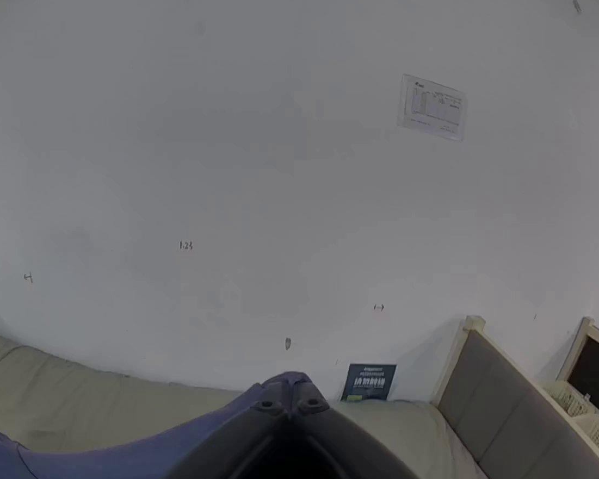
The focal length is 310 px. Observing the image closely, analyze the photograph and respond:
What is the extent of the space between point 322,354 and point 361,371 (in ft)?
0.540

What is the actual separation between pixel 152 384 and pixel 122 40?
1128mm

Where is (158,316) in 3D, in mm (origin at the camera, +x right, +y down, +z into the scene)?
(-462, 246, 919)

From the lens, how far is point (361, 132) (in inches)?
33.57

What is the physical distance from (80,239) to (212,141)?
545 mm

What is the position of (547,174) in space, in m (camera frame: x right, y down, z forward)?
(0.943, -0.262, 0.918)

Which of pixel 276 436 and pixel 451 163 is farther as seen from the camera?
pixel 451 163

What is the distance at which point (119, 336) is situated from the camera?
3.030ft

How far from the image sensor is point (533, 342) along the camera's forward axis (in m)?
1.067

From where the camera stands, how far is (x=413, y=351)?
3.326 ft

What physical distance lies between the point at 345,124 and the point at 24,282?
1.265 meters

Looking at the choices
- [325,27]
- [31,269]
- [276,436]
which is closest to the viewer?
[276,436]

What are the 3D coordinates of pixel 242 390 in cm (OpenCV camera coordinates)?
(-20.0, 53.3, 99.5)

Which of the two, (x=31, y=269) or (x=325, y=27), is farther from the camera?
(x=31, y=269)

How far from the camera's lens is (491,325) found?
102.1cm

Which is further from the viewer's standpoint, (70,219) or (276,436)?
(70,219)

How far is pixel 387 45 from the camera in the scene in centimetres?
80.1

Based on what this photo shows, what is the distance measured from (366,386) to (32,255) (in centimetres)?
132.1

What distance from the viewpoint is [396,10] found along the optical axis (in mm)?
774

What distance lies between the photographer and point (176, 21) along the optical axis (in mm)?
740

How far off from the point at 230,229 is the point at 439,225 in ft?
2.133

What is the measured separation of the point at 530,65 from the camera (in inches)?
32.59

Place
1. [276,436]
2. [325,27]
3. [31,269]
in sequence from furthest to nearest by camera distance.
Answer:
[31,269] → [325,27] → [276,436]
